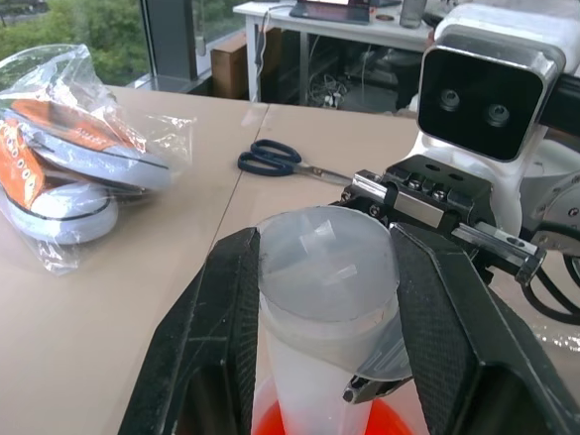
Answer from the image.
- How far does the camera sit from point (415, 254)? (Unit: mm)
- 87 millimetres.
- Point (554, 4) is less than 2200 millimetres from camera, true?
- Yes.
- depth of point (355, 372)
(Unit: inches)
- 4.5 inches.
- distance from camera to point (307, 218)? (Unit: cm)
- 13.0 centimetres.
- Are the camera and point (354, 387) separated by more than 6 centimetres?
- Yes.
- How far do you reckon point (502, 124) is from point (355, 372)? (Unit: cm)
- 9.6 centimetres.
